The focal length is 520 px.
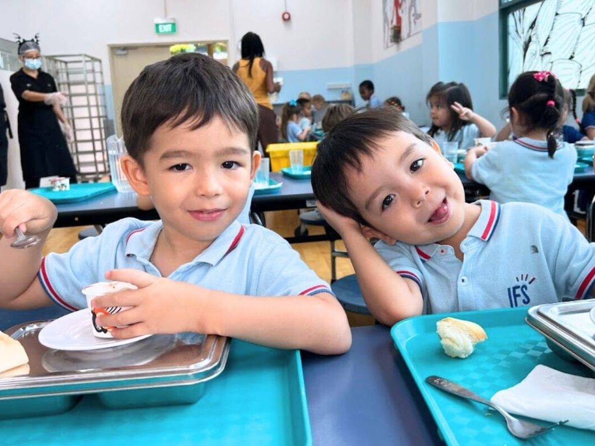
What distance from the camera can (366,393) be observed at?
58 cm

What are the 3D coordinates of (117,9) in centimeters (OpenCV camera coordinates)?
(-296, -352, 859)

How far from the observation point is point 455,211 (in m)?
0.95

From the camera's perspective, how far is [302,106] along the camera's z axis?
764 cm

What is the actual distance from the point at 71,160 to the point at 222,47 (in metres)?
3.62

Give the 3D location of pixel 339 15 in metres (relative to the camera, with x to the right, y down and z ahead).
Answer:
(0.72, -3.56, 8.96)

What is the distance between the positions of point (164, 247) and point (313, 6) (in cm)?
873

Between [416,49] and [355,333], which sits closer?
[355,333]

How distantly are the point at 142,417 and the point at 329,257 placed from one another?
3.36 meters

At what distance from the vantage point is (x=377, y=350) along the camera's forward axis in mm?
696

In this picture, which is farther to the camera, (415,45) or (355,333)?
(415,45)

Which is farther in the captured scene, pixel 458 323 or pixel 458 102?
pixel 458 102

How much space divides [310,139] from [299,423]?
5.79 m

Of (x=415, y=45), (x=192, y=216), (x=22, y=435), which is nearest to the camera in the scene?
(x=22, y=435)

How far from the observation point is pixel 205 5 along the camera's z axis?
868 cm

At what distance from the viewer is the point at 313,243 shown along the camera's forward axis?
4422 millimetres

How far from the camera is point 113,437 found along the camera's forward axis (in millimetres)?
511

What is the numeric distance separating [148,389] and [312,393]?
179 millimetres

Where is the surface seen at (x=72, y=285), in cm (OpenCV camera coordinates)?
(-42, 12, 98)

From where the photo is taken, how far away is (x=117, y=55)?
8.77 m

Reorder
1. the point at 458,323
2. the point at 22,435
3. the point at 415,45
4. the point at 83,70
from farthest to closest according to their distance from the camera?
the point at 83,70, the point at 415,45, the point at 458,323, the point at 22,435

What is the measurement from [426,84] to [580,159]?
3.52 m

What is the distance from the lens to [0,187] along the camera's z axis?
5496mm
